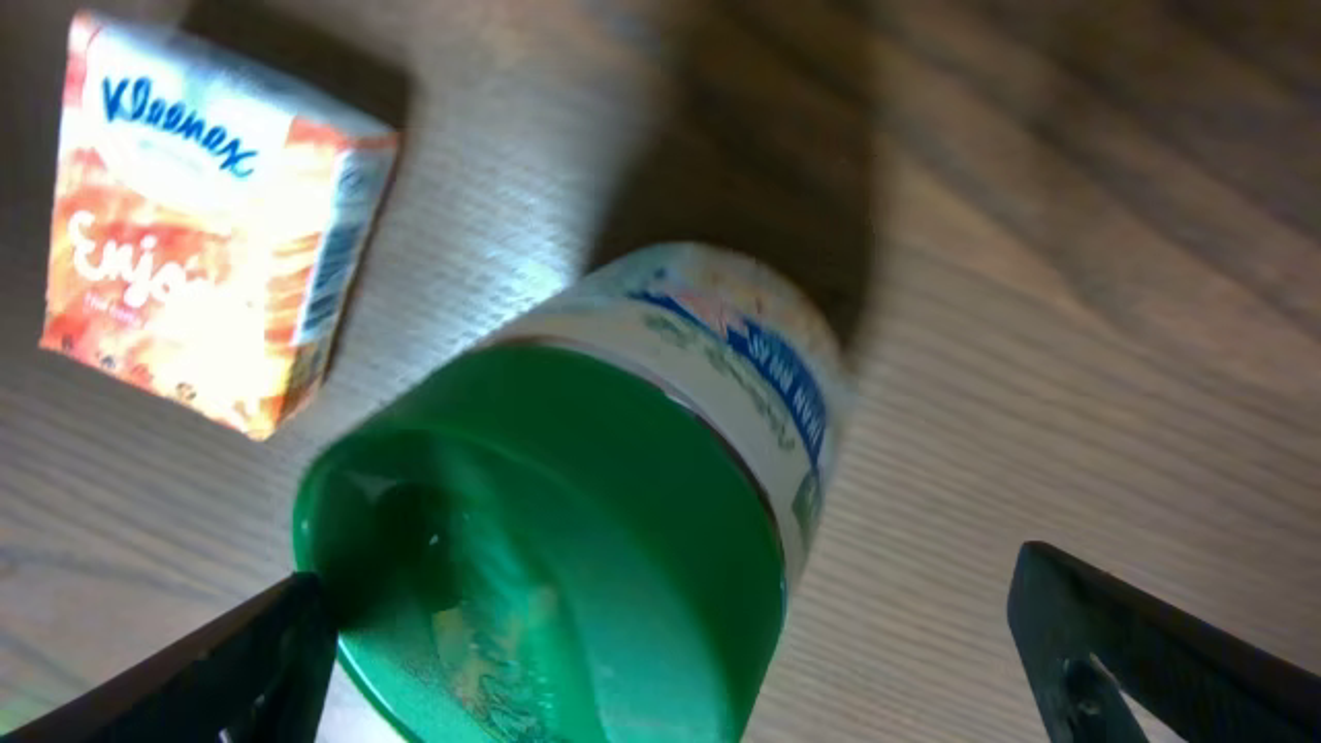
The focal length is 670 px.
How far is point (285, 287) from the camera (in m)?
0.13
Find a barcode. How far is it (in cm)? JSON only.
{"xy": [341, 238], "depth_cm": 14.0}
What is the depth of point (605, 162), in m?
0.15
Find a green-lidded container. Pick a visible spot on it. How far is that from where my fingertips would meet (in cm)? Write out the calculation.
Where the fingertips would meet: pixel (653, 614), depth ≈ 9.5 cm
Green-lidded container: pixel (558, 519), depth ≈ 7.8 cm
Forward = object depth - fingertip depth = 7.8 - 9.5 = -1.7 cm
Right of the fingertips ≈ -1.1 cm
Down from the fingertips ≈ -1.7 cm
Total distance = √(forward² + right² + down²) = √((-1.7)² + (-1.1)² + (-1.7)²) = 2.6 cm
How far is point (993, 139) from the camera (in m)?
0.14
